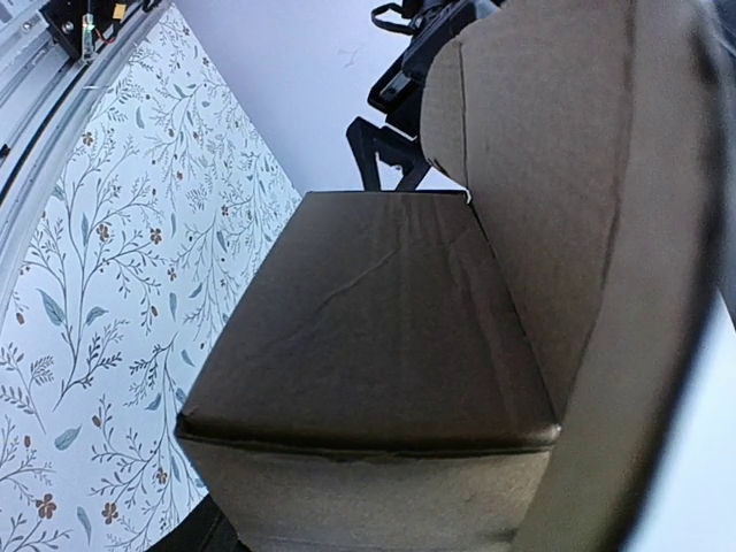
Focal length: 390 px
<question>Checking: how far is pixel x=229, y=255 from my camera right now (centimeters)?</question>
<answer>53 centimeters</answer>
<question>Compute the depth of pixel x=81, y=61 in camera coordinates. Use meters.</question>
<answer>0.27 meters</answer>
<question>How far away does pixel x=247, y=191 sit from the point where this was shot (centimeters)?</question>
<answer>62 centimeters</answer>
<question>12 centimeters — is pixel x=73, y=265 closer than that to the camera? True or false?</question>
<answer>false</answer>
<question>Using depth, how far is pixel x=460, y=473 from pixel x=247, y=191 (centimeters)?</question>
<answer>63 centimeters</answer>
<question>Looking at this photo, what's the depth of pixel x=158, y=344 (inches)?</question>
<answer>14 inches</answer>
